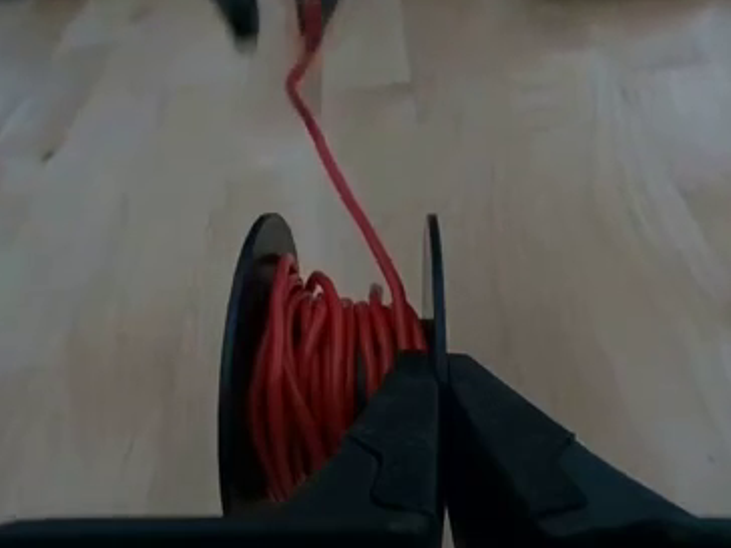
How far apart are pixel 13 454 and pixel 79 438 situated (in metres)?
0.020

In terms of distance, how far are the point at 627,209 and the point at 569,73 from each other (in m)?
0.093

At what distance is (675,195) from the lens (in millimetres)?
223

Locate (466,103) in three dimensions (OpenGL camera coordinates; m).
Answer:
(0.044, 0.074, -0.284)

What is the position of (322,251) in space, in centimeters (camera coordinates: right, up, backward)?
(-1.5, 0.8, -23.2)

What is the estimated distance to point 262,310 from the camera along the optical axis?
121 mm

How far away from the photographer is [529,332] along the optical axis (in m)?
0.193

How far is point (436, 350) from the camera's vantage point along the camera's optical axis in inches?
4.12

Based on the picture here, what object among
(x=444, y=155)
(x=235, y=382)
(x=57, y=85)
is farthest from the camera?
(x=57, y=85)

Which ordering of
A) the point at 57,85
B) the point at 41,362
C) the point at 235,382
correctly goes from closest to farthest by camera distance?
the point at 235,382
the point at 41,362
the point at 57,85

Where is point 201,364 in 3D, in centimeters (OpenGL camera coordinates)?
(-5.1, -2.8, -20.5)

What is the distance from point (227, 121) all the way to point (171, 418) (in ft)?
0.527

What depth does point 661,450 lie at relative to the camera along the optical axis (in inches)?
6.34

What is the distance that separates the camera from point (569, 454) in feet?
0.229

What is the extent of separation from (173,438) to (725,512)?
14.4 cm

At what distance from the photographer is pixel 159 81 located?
1.138 ft

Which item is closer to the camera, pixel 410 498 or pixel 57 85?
pixel 410 498

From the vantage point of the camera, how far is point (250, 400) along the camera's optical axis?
11.1 cm

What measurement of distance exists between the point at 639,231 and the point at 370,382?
5.54 inches

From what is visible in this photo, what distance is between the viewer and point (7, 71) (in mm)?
390

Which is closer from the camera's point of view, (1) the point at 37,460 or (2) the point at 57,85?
(1) the point at 37,460

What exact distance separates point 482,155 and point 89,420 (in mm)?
169

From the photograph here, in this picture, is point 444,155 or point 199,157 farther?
point 199,157
